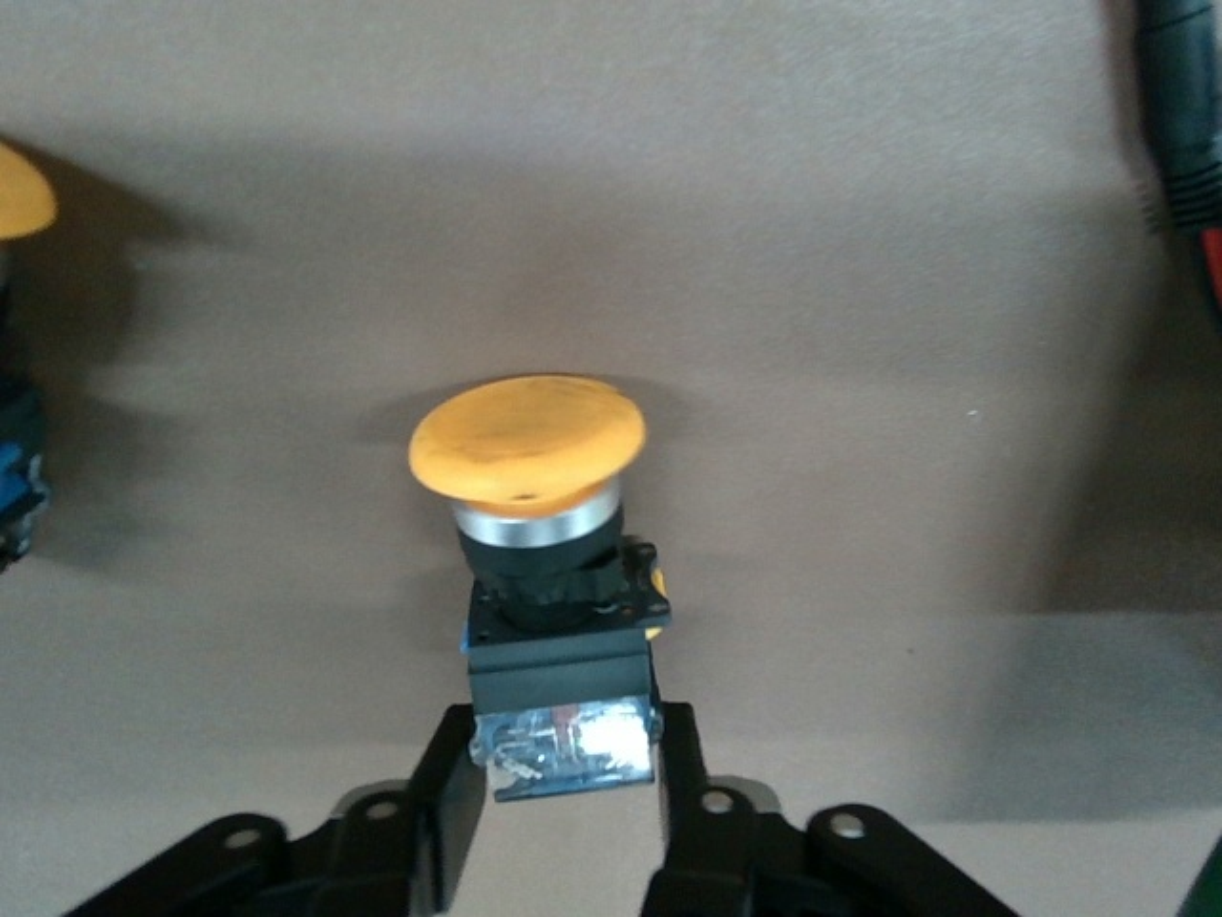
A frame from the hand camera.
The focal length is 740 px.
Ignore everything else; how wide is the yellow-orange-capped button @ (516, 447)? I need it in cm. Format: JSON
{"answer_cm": 3.7}

